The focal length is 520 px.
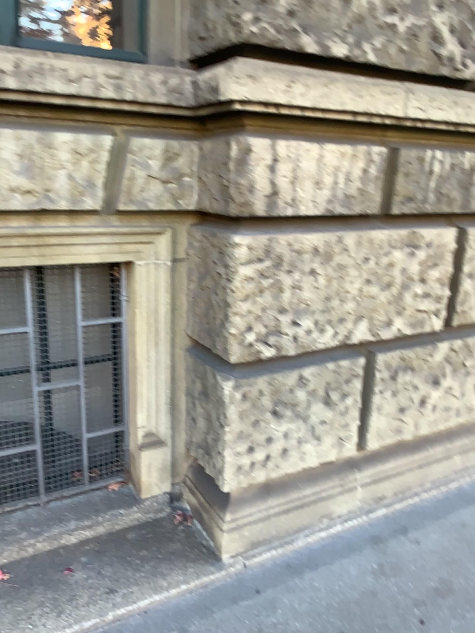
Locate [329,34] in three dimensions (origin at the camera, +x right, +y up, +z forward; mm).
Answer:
(304, 904, 1715)

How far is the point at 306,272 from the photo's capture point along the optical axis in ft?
6.11

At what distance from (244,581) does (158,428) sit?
674 millimetres

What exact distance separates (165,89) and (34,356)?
1.08 meters

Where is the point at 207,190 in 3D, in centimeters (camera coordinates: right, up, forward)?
(-10, 42, 182)

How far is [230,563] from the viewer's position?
79.5 inches

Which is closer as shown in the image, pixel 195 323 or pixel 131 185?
pixel 131 185

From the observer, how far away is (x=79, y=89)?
1.61 m

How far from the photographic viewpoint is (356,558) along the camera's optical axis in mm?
2111

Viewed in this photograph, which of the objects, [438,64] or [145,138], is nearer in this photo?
[145,138]

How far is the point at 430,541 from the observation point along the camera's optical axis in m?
2.23

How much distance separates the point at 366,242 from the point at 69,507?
62.3 inches

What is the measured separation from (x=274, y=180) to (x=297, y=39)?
18.3 inches

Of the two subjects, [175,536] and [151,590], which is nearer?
[151,590]

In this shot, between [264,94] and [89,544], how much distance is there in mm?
1772

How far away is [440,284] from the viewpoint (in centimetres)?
221

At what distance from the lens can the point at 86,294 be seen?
203 cm

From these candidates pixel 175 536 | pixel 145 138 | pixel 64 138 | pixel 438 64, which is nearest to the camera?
pixel 64 138

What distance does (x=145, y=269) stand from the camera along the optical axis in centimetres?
197

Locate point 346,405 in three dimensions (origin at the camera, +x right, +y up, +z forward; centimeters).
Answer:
(45, -39, 214)

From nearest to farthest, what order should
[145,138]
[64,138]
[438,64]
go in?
1. [64,138]
2. [145,138]
3. [438,64]

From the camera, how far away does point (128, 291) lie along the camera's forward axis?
2.01 meters

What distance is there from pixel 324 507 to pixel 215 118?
5.34ft
